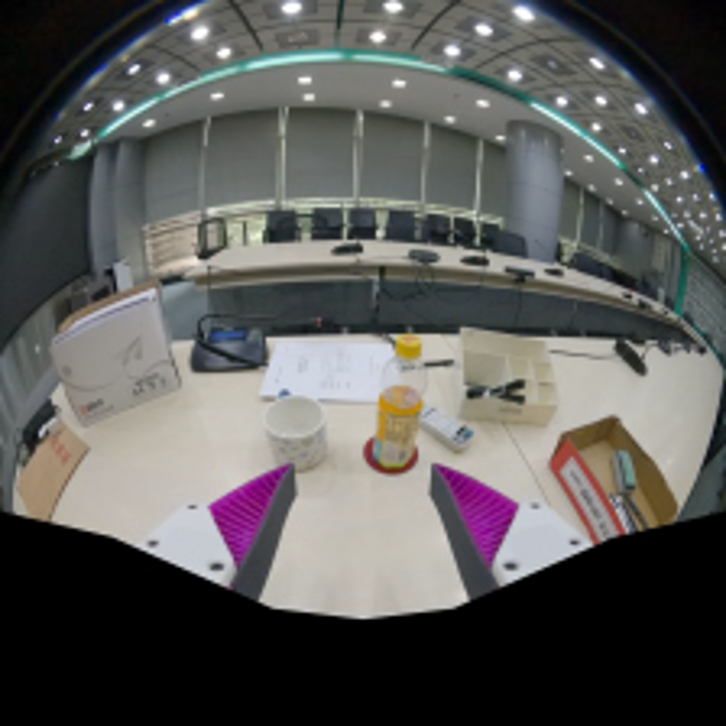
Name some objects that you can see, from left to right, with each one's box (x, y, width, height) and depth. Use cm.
- white paper sheet: [259, 344, 136, 58]; 62.0 cm
- white patterned mug: [263, 395, 64, 75]; 47.0 cm
- black office chair: [263, 211, 38, 32]; 388.6 cm
- black office chair: [347, 207, 32, 33]; 460.0 cm
- black office chair: [386, 211, 32, 32]; 462.3 cm
- white remote control: [418, 405, 55, 46]; 45.8 cm
- black office chair: [425, 214, 26, 32]; 490.9 cm
- beige compartment organizer: [454, 327, 103, 98]; 55.2 cm
- black office chair: [454, 217, 22, 33]; 525.4 cm
- black office chair: [480, 224, 19, 26]; 532.8 cm
- black office chair: [489, 230, 39, 29]; 299.0 cm
- black office chair: [570, 253, 33, 26]; 287.8 cm

